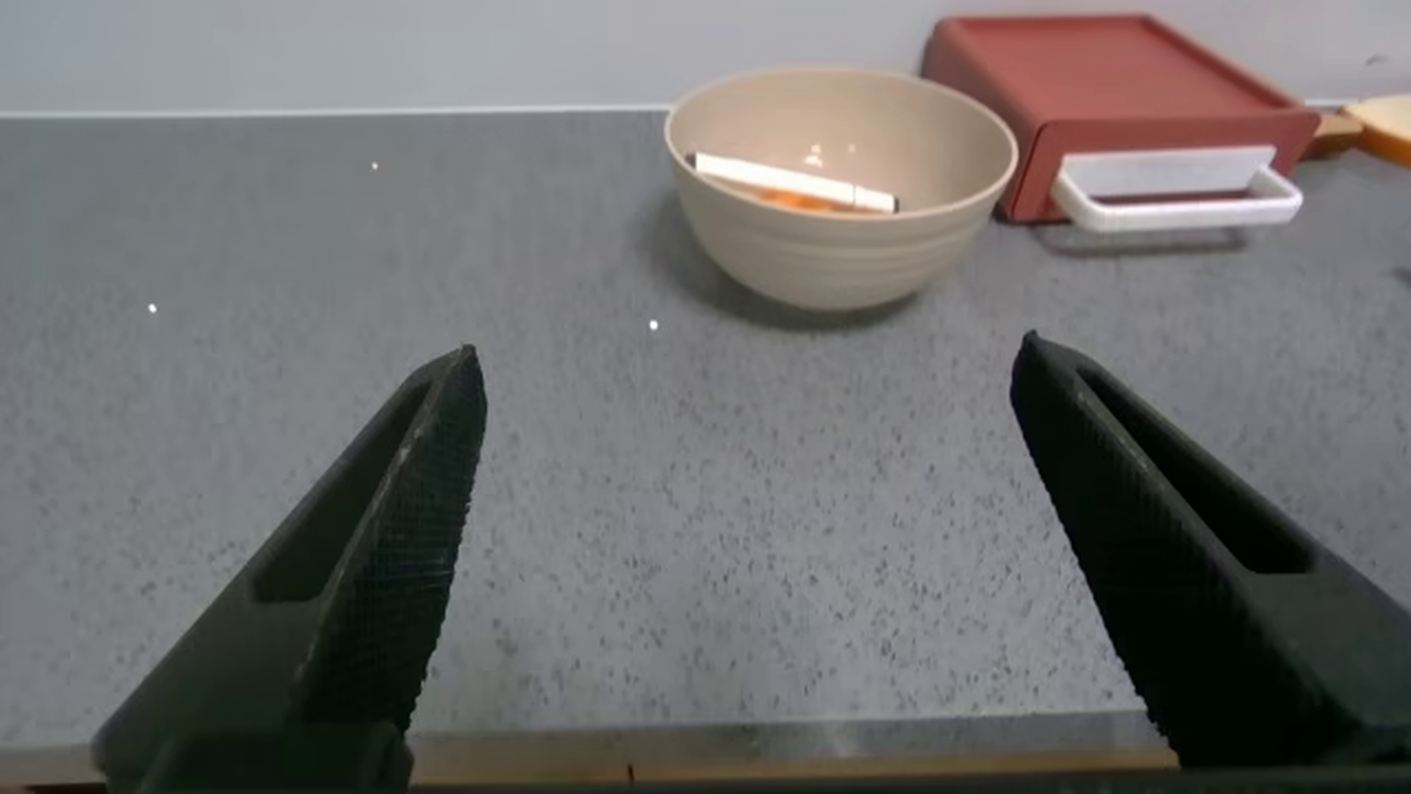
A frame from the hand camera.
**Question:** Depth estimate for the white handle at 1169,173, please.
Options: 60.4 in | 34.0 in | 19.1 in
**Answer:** 19.1 in

